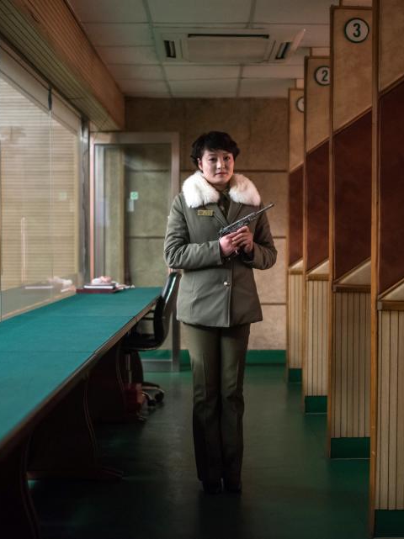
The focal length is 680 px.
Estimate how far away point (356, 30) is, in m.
3.998
